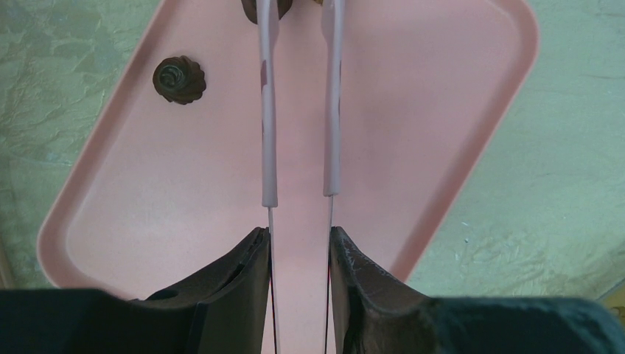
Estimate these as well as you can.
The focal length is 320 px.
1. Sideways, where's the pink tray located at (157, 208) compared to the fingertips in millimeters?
95 to the left
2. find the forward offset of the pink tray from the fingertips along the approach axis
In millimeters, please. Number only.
42
